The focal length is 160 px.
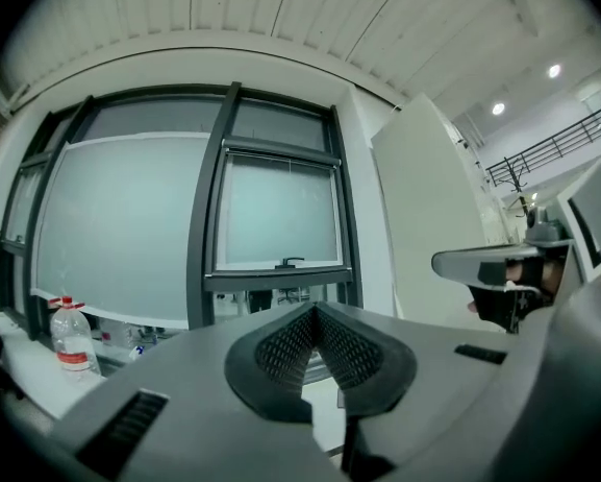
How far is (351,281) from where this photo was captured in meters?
0.972

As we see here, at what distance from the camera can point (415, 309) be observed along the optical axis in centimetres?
55.2

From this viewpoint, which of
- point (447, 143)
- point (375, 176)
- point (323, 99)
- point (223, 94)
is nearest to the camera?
point (447, 143)

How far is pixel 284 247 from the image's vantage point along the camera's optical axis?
94.7 centimetres

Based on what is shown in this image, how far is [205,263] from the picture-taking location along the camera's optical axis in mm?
720

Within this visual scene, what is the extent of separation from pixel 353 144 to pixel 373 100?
0.682 m

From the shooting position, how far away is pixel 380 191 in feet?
2.545

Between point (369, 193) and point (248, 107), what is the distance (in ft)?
4.019

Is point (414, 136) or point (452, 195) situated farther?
point (414, 136)

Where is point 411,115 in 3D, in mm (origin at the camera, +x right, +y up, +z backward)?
(521, 593, -506)

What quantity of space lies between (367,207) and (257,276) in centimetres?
74.4

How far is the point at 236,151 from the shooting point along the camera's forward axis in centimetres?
87.4

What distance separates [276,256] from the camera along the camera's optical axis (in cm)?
92.3

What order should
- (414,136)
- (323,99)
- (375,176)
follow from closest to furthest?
(414,136), (375,176), (323,99)

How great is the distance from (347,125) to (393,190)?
0.777 m

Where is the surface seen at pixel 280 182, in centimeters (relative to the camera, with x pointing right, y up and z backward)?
(-13.6, 39.3, -100.7)

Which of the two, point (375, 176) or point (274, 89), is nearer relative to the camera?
point (375, 176)

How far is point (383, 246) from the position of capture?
75.7 centimetres

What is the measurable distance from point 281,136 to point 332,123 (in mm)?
511

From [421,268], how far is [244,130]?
141.4 cm

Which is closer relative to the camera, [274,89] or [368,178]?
[368,178]

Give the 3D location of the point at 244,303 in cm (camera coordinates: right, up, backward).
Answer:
(-31.5, -34.8, -83.8)

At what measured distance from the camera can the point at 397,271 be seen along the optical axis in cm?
66.4
